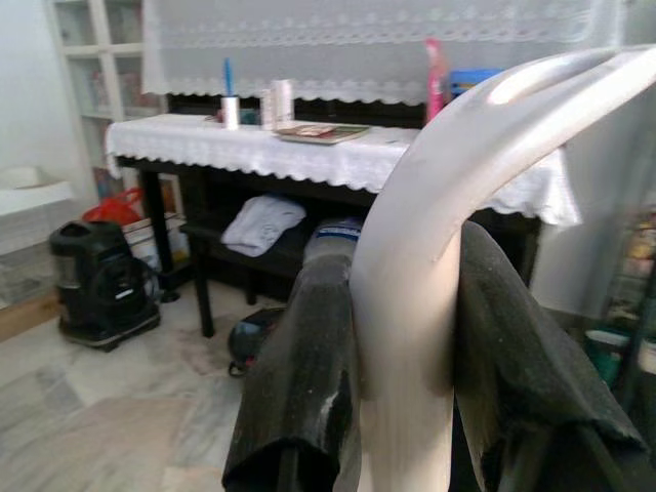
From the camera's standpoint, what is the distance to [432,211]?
0.064 m

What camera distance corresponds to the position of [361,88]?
1.195 meters

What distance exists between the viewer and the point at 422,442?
0.084 metres

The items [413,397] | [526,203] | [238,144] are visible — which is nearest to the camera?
[413,397]

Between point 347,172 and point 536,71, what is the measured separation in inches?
39.18

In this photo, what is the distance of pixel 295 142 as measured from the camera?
111.2 centimetres

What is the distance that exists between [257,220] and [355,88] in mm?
475

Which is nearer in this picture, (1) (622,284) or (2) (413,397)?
(2) (413,397)

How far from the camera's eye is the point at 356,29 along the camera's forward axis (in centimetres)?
113.9

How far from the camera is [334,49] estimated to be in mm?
1184

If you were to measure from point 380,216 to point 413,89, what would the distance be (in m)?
1.164

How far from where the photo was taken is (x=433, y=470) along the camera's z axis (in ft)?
0.301

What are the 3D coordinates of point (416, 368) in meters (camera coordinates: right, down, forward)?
(0.016, 0.023, 0.076)

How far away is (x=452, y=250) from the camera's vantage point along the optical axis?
0.068 m

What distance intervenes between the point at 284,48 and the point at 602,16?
0.813 metres

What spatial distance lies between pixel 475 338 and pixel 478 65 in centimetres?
114.0

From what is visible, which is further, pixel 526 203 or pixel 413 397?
pixel 526 203

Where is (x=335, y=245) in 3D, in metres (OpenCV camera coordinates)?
(0.017, 0.012, 1.099)

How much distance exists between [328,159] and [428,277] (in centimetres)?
101.3

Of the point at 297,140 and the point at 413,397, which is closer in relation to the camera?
the point at 413,397

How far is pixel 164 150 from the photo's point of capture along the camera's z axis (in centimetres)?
127.0

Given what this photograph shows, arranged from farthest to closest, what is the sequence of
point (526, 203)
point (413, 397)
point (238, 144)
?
point (238, 144) > point (526, 203) > point (413, 397)

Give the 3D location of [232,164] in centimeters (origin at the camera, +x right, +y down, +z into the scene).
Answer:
(-27.8, -21.8, 118.7)
